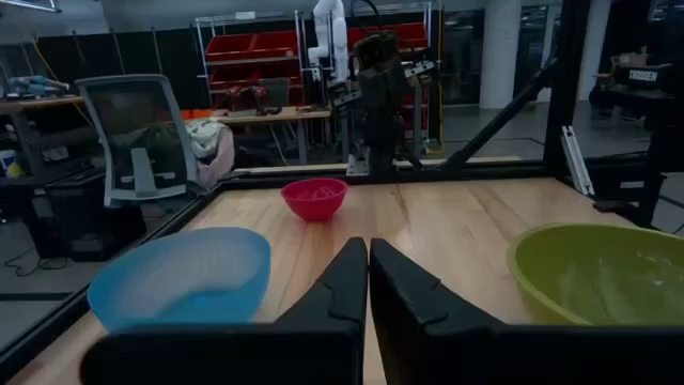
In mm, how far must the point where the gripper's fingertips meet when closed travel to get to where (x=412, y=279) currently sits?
35

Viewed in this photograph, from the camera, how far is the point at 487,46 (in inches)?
180.26

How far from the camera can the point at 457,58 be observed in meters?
4.660

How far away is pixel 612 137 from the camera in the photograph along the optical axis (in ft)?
12.581

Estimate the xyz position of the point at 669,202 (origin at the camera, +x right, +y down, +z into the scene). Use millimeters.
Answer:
(2154, 44, 2270)

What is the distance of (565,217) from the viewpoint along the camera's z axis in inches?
21.44

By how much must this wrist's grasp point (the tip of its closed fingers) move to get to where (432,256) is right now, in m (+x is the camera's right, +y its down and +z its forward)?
(0.107, 0.061, 0.353)

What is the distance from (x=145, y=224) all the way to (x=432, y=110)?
2936 mm

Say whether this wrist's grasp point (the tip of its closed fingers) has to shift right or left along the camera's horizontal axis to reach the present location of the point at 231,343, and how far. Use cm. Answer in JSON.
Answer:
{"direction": "left", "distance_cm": 2.2}

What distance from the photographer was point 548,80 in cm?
69.1

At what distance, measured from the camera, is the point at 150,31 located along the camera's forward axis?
12.509 feet

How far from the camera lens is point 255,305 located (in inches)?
14.13

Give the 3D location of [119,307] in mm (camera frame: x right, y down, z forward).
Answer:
(-224, 111, 341)

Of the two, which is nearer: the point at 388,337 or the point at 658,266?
the point at 388,337

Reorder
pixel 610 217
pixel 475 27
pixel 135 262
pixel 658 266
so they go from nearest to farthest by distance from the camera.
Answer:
1. pixel 658 266
2. pixel 135 262
3. pixel 610 217
4. pixel 475 27

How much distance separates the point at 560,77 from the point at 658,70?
223 mm

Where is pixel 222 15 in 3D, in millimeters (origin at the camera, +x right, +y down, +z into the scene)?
(-1321, -1955, 3721)

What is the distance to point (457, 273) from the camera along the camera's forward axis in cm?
42.1

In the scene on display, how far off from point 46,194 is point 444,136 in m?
3.551

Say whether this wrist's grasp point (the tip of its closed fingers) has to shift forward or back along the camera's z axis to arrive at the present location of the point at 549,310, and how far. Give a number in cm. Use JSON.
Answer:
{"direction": "forward", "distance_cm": 12.3}

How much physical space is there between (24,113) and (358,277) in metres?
3.641

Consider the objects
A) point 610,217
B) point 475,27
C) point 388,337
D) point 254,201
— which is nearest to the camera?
point 388,337

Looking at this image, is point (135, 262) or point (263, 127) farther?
point (263, 127)

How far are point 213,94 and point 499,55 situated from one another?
12.077 ft

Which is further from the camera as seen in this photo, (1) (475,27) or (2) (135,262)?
(1) (475,27)

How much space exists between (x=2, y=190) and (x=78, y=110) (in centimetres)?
89.4

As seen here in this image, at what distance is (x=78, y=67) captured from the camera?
153.03 inches
